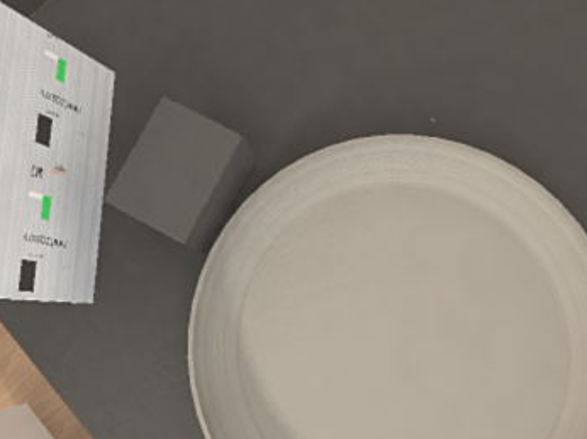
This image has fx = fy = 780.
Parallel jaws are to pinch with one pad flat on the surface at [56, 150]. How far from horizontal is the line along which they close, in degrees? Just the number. 12
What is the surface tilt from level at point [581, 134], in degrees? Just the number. 0
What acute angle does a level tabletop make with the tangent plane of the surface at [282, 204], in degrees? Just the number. 27
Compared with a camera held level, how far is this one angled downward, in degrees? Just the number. 82
